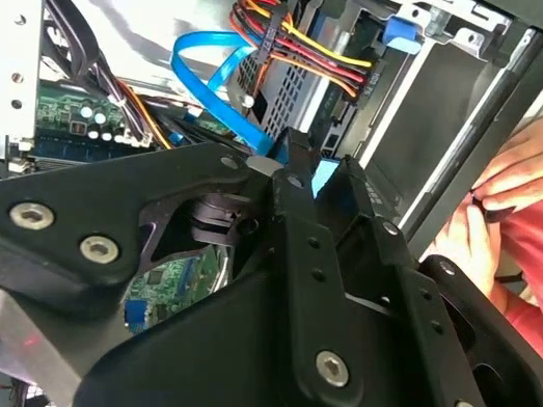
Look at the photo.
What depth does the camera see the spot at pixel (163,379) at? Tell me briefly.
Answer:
From where the picture was taken, the spot at pixel (163,379) is about 59 millimetres away.
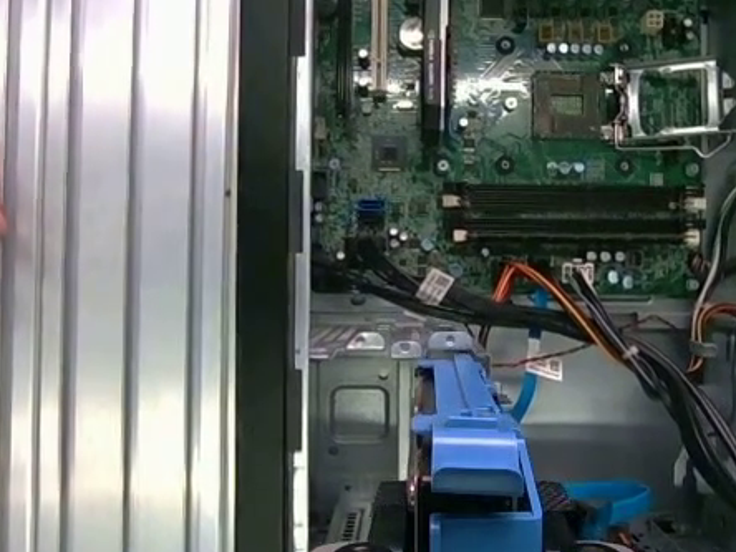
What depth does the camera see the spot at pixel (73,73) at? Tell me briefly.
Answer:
From where the picture was taken, the spot at pixel (73,73) is about 444 millimetres away.
